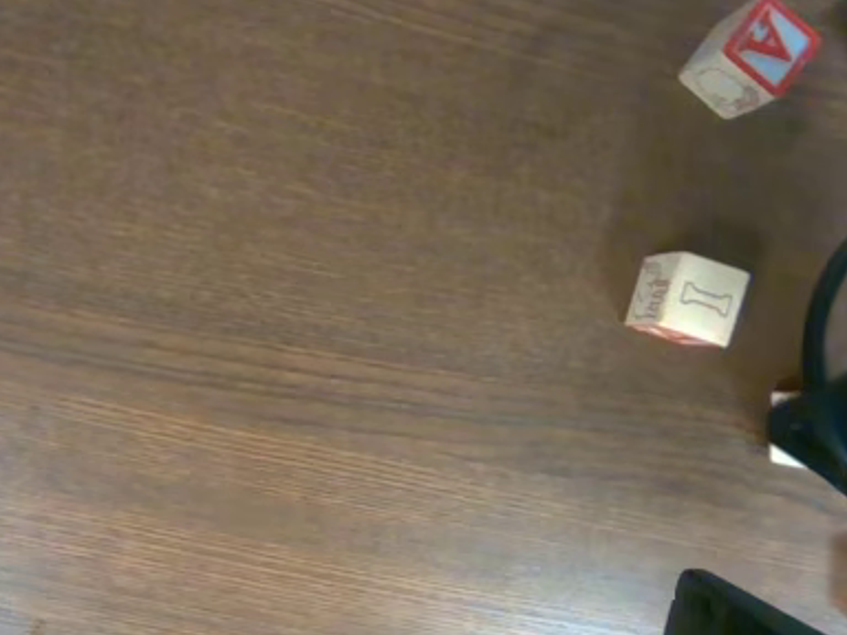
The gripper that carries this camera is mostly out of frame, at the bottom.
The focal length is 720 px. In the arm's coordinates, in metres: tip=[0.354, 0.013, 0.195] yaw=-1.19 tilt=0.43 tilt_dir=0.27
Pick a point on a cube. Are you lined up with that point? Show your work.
Cube: pixel (753, 56)
Going straight down, the gripper lands at: (295, 430)
Offset right in the image ≈ 0.174 m
Offset up in the image ≈ 0.148 m
Image right, in the arm's axes = (cos(yaw), sin(yaw)) = (cos(-1.19), sin(-1.19)) = (0.372, -0.928)
Image up, in the arm's axes = (-sin(yaw), cos(yaw)) = (0.928, 0.372)
Move = offset right * image right + offset up * image up = 0.174 * (0.372, -0.928) + 0.148 * (0.928, 0.372) = (0.202, -0.106) m
Goal = tip + move = (0.354, 0.013) + (0.202, -0.106) = (0.556, -0.093) m
Length of the move = sqrt(0.202^2 + (-0.106)^2) = 0.228 m
Lined up (within 0.02 m)? 0.228 >= 0.02, so no
